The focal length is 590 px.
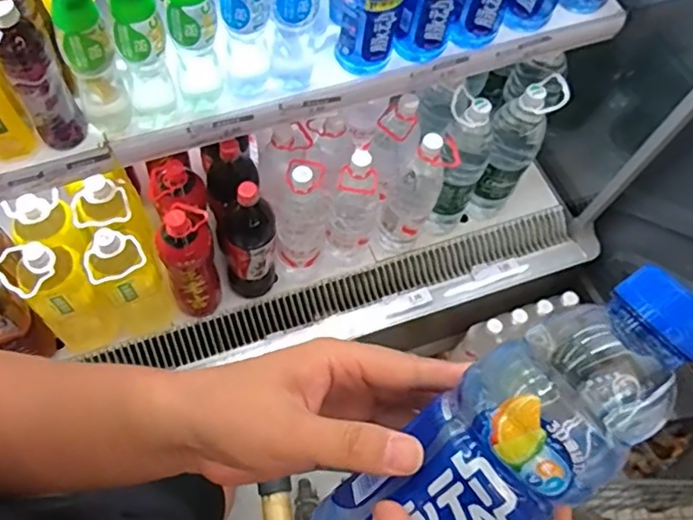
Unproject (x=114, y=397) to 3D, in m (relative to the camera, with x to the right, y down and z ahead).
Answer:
(-0.128, 0.076, 0.313)

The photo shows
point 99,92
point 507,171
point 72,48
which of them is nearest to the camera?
point 72,48

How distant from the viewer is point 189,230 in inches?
34.95

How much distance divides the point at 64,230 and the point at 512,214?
0.891m

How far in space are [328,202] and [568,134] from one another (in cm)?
65.3

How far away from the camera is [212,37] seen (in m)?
0.755

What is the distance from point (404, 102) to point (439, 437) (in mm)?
834

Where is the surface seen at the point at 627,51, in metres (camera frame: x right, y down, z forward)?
(0.506, -0.379, 1.155)

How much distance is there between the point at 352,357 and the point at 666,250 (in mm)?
1042

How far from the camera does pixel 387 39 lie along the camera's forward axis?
880mm

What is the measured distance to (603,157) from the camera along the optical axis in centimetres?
136.7

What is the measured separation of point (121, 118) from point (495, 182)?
712 millimetres

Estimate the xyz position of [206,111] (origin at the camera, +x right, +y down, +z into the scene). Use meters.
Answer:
(-0.212, -0.222, 0.878)

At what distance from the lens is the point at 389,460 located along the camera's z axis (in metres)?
0.257

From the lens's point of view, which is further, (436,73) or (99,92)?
(436,73)

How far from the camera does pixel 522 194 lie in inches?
50.95

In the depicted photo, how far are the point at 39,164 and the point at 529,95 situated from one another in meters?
0.790

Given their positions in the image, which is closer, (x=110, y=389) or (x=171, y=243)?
(x=110, y=389)

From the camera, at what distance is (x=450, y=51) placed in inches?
37.65

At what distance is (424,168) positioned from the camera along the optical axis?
3.436 ft

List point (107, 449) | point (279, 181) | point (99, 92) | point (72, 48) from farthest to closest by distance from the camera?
point (279, 181) → point (99, 92) → point (72, 48) → point (107, 449)

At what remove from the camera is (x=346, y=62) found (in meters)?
0.946

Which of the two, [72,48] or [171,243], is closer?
[72,48]
